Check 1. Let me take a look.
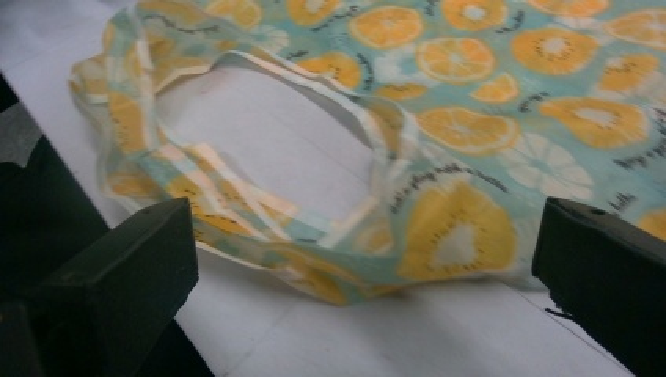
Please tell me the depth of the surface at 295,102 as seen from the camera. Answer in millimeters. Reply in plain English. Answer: Maybe 214 millimeters.
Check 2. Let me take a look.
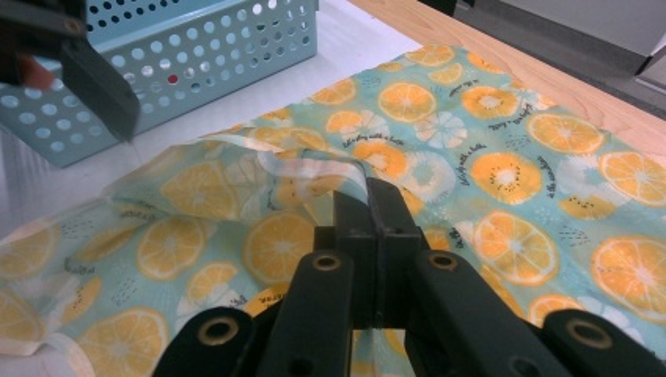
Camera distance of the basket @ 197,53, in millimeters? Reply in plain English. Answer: Maybe 287 millimeters.
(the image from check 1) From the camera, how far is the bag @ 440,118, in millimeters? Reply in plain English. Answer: It's 183 millimeters away.
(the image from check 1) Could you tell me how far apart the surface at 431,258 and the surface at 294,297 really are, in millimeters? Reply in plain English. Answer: Best guess: 64 millimeters.
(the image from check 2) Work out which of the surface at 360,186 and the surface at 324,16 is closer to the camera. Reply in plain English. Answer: The surface at 360,186, by the look of it.
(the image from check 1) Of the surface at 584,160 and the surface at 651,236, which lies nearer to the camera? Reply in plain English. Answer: The surface at 651,236, it seems.
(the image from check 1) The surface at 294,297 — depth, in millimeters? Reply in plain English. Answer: The surface at 294,297 sits about 149 millimeters away.
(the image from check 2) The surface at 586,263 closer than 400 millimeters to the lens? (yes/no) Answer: Yes
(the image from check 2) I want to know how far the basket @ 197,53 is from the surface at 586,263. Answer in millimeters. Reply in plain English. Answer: roughly 322 millimeters
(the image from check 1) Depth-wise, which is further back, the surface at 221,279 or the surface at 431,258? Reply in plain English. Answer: The surface at 221,279 is more distant.
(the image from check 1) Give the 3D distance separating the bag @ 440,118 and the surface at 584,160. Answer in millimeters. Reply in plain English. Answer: Best guess: 69 millimeters.
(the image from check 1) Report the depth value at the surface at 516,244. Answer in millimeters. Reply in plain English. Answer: 124 millimeters, roughly.
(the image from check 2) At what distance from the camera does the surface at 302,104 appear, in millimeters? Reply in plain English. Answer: 310 millimeters from the camera.
